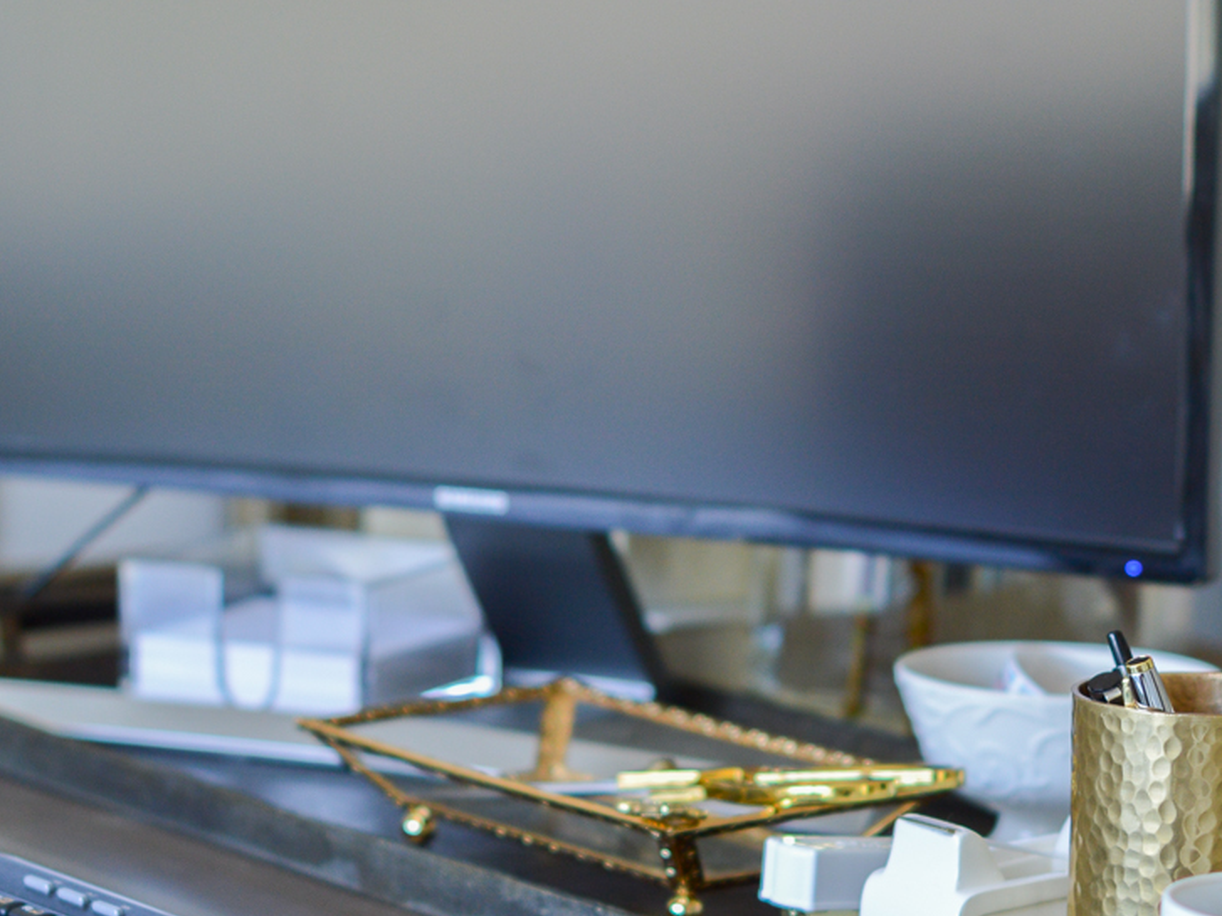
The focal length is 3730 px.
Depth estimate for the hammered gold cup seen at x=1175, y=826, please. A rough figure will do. Around 4 ft
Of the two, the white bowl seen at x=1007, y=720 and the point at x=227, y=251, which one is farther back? The point at x=227, y=251
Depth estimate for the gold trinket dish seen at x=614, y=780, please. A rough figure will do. Around 5 ft
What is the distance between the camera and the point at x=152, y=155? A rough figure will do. Around 5 ft
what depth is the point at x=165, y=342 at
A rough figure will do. Around 5 ft
